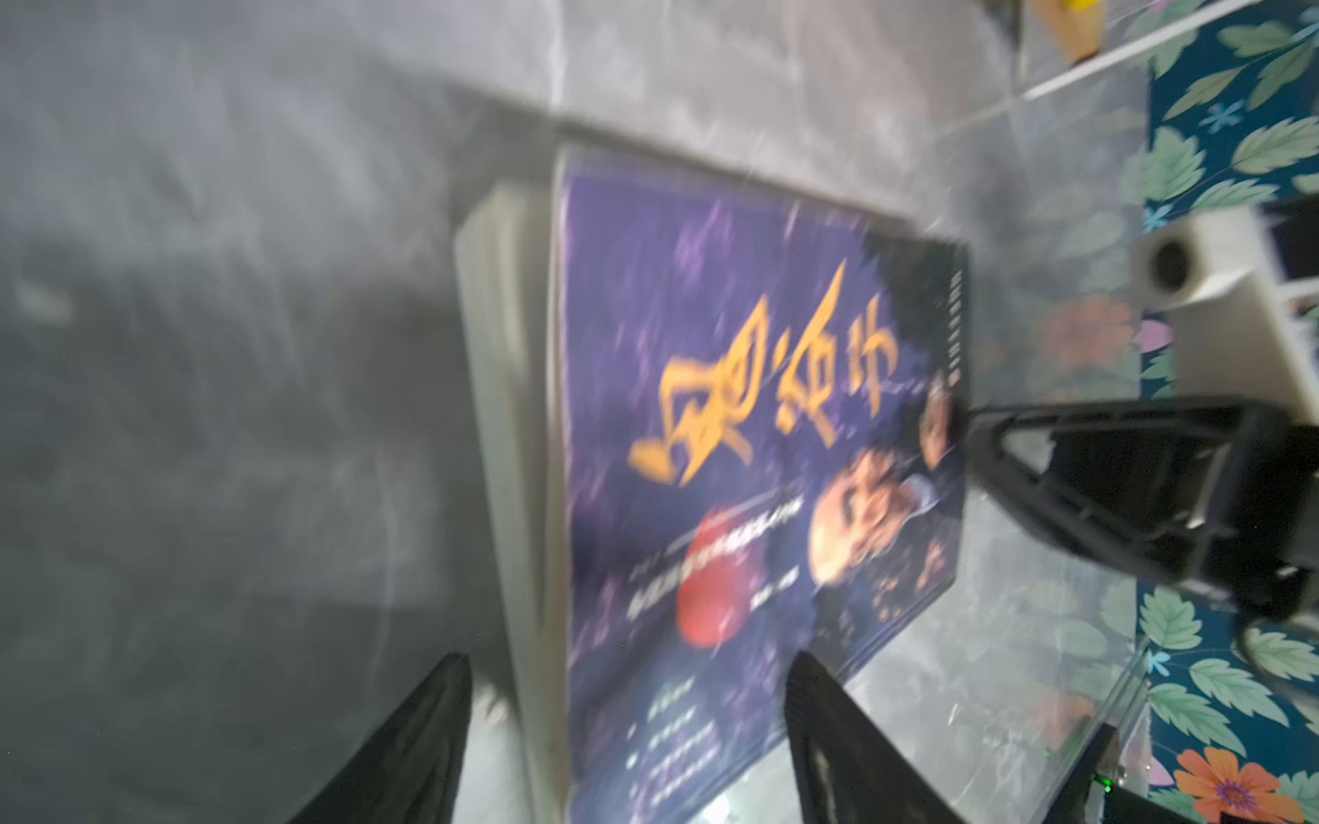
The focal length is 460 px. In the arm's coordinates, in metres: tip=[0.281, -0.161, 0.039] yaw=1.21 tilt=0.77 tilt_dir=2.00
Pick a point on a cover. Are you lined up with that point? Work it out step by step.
Cover: pixel (762, 336)
Going straight down, the gripper lands at: (604, 665)
Error right in the picture ~ 0.047 m
Error up in the picture ~ 0.073 m
Picture right, in the arm's axes = (cos(yaw), sin(yaw)) = (cos(1.21), sin(1.21)) = (0.353, 0.936)
Picture up, in the arm's axes = (-sin(yaw), cos(yaw)) = (-0.936, 0.353)
Move = error right * picture right + error up * picture up = 0.047 * (0.353, 0.936) + 0.073 * (-0.936, 0.353) = (-0.052, 0.070) m
Target = tip + move = (0.281, -0.161) + (-0.052, 0.070) = (0.229, -0.091) m
Distance to move = sqrt((-0.052)**2 + 0.070**2) = 0.087 m
Lined up (within 0.02 m)? 0.087 >= 0.02, so no
